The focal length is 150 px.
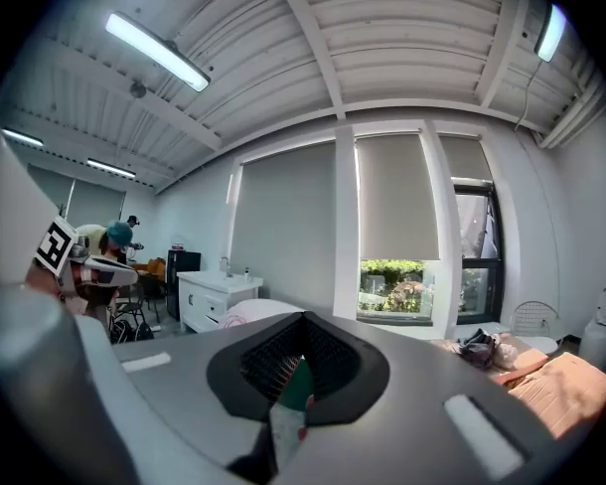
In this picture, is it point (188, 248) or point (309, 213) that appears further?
point (188, 248)

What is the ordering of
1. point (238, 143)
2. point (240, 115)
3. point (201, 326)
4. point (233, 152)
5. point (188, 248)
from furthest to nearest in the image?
point (188, 248) → point (233, 152) → point (238, 143) → point (240, 115) → point (201, 326)

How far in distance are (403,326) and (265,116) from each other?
2.965 m

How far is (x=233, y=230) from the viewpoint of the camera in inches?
82.97

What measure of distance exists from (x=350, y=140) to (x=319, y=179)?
0.557m

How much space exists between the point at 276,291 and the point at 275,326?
1.739 m

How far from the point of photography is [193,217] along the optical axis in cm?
240.9

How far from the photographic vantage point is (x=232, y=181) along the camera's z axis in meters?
2.096

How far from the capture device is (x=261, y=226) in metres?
1.912

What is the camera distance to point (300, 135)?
1.637 meters

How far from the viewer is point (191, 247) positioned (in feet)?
7.596

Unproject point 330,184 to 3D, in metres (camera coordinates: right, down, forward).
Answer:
(0.308, -0.658, 1.619)

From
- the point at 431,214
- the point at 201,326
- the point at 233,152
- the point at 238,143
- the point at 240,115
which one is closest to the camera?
the point at 431,214

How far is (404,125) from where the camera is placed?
121.6 centimetres

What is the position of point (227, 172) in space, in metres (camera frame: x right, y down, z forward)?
(-1.195, -1.110, 2.122)

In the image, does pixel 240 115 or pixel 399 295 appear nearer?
pixel 399 295

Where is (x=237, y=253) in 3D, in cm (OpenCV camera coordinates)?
(-91.6, 16.2, 202.3)

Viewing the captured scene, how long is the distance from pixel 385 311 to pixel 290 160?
2.188 m

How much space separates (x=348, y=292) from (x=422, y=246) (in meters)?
0.831

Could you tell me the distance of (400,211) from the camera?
1296 millimetres

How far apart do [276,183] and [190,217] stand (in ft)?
6.248

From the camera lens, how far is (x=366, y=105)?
119.2cm

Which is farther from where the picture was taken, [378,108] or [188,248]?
[188,248]
